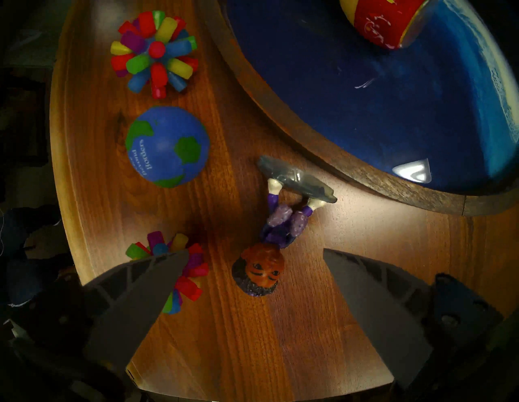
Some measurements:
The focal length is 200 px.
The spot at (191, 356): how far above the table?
0.0 centimetres
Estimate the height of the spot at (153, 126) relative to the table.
6.2 centimetres
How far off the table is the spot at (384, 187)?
4.8 centimetres
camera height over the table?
18.2 centimetres
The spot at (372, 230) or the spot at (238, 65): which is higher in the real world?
the spot at (238, 65)
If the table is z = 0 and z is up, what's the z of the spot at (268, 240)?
3.1 centimetres
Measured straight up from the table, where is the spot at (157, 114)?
5.7 centimetres
